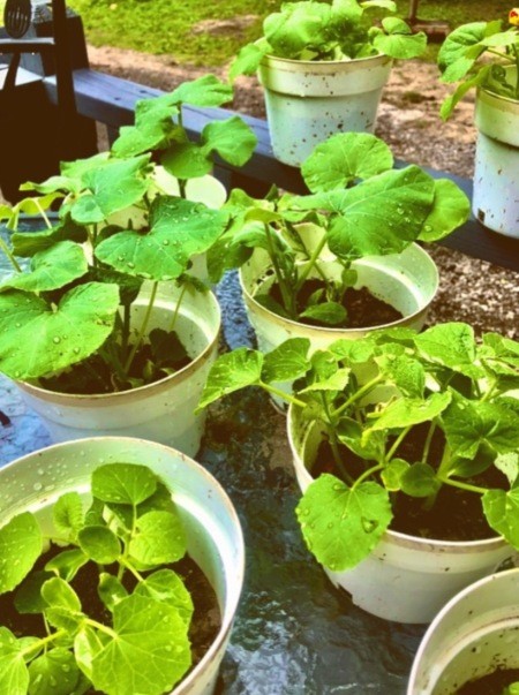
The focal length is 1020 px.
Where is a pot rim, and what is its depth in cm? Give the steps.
Pixel: (390, 533)
Endpoints: (288, 438), (478, 551)
Span in the image = sqrt((478 - 288)^2 + (551 - 438)^2) = 221 px
Actual span ≈ 20.5 cm
Distance = focal length * actual span / span in the image = 1020 * 20.5 / 221 = 94.6 cm
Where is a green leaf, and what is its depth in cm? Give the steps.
Pixel: (164, 240)
Endpoints: (103, 262), (225, 213)
Span in the image = sqrt((225 - 103)^2 + (262 - 213)^2) = 131 px
Actual span ≈ 14.0 cm
Distance = focal length * actual span / span in the image = 1020 * 14.0 / 131 = 109.0 cm
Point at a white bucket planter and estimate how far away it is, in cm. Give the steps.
Pixel: (400, 556)
Endpoints: (287, 427), (449, 597)
Span in the image = sqrt((449 - 287)^2 + (597 - 427)^2) = 235 px
Actual span ≈ 23.3 cm
Distance = focal length * actual span / span in the image = 1020 * 23.3 / 235 = 101.1 cm
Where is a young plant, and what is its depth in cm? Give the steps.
Pixel: (336, 223)
Endpoints: (213, 278), (449, 181)
Span in the image = sqrt((449 - 213)^2 + (278 - 181)^2) = 255 px
Actual span ≈ 29.5 cm
Distance = focal length * actual span / span in the image = 1020 * 29.5 / 255 = 118.0 cm
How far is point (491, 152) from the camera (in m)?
1.272
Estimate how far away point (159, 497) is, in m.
1.051
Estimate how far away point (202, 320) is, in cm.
128.4
